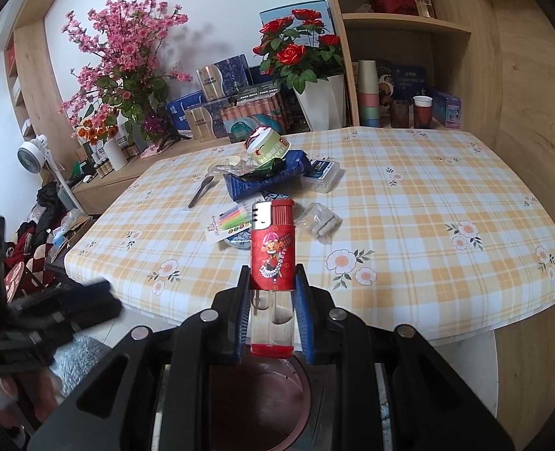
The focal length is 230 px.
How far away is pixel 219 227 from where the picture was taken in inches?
13.68

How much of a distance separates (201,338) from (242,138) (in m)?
0.746

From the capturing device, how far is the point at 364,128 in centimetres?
59.4

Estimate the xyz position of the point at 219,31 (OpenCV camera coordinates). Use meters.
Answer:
(-0.260, -0.884, 0.734)

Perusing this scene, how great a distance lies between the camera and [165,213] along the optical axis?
0.476m

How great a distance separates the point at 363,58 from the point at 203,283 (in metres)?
0.965

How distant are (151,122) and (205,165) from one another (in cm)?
67.6

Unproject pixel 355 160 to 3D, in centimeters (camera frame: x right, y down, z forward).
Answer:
(17.2, -14.2, 46.5)

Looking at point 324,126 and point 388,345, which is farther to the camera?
point 324,126

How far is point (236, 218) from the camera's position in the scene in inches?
13.68

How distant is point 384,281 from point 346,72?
55.6 cm

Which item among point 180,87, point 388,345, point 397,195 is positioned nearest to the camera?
point 388,345

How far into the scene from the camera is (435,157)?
0.415 metres

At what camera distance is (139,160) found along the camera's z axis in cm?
109.0

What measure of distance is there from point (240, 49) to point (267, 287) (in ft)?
3.527

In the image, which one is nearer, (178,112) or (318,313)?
(318,313)

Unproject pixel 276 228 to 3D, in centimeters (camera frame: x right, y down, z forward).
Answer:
(-0.1, 0.1, 11.5)

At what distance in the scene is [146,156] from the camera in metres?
1.062

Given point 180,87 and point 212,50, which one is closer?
point 212,50

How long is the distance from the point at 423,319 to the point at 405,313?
0.92 inches

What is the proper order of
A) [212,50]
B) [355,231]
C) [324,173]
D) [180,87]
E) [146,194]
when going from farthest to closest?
[180,87] → [212,50] → [146,194] → [324,173] → [355,231]

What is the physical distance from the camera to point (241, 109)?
2.161 ft

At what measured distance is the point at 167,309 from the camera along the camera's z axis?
0.291 meters
